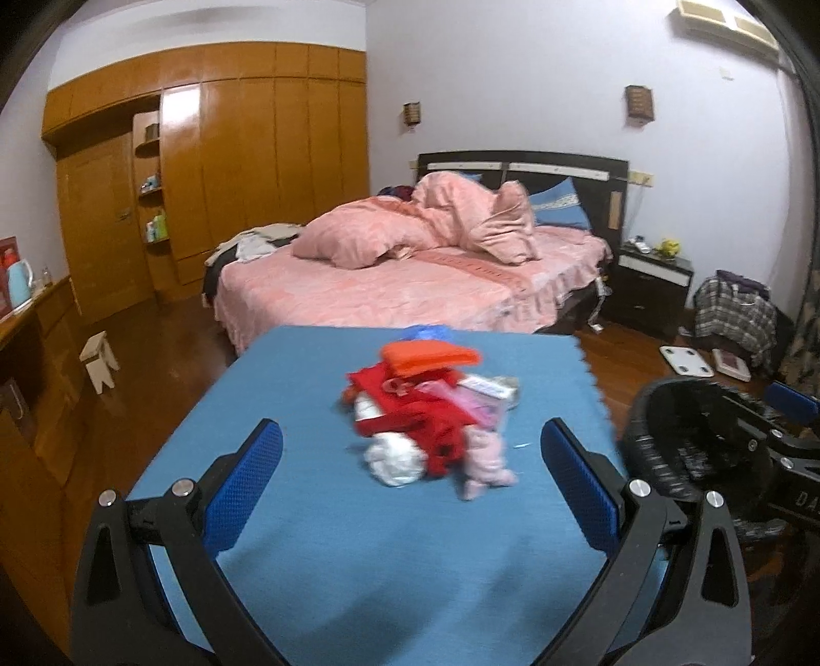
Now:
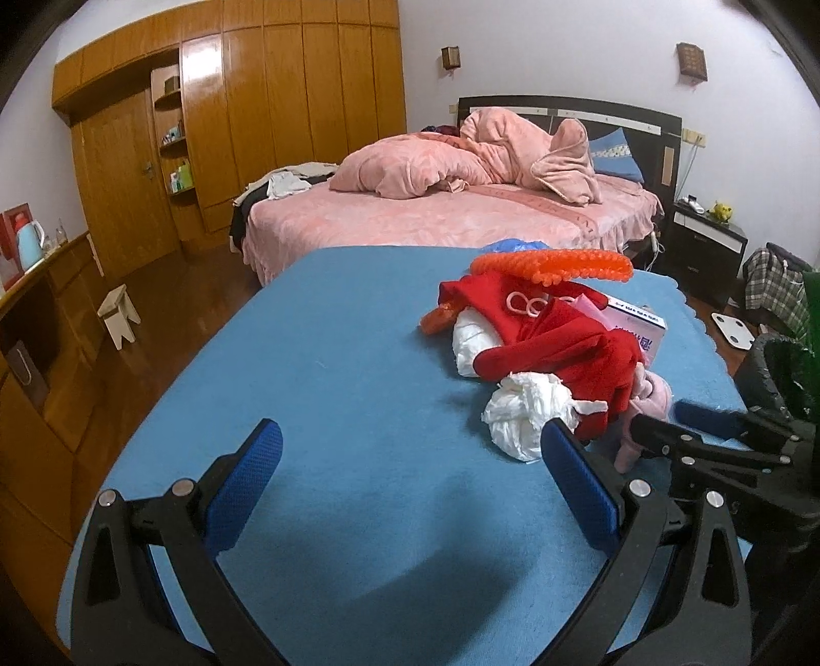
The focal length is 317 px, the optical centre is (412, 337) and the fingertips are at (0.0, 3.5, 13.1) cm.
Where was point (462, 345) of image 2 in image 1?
[358, 414]
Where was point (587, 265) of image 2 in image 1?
[446, 359]
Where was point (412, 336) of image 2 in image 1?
[336, 404]
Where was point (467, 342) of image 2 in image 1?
[362, 412]
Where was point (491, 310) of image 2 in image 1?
[376, 391]
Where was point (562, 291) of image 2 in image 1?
[425, 377]
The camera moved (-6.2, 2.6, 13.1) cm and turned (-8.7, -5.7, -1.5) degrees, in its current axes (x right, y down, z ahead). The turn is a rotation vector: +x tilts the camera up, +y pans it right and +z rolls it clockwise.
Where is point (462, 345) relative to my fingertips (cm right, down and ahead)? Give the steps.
In image 1: (358, 414)
Lens distortion: small
With the camera's turn undone = (358, 414) rotated by (8.7, 5.7, 1.5) degrees = (390, 363)
Shift in x = 390 − 462 = -72 px
Pixels from centre = 390 − 412 = -22 px
Depth = (focal length × move right − pixels from centre × move ahead) ÷ shift = (317 × (-6.2) − (-22) × 13.1) ÷ (-72) = (-1965.4 − (-288.2)) ÷ (-72) = -1677.2 ÷ (-72) = 23.3 cm
Right of the camera = (x − centre x) × depth ÷ focal length = (462 − 412) × 23.3 ÷ 317 = 3.7 cm
Down from the camera = (y − centre y) × depth ÷ focal length = (345 − 337) × 23.3 ÷ 317 = 0.6 cm
From the fingertips = (right, down, depth) − fingertips = (3.7, 0.6, 23.3) − (0.0, 3.5, 13.1) = (3.7, -2.9, 10.2) cm
If I closed now, would that point be between the fingertips? no
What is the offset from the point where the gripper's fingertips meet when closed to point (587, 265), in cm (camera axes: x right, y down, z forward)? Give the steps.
In image 1: (446, 359)
Lens distortion: too large to triangulate
Depth by eye ≈ 18.9 cm
Right of the camera ≈ 12.0 cm
Down from the camera ≈ -5.0 cm
From the fingertips = (right, down, depth) − fingertips = (12.0, -5.0, 18.9) − (0.0, 3.5, 13.1) = (12.0, -8.5, 5.8) cm
If I closed now, would that point be between the fingertips? no
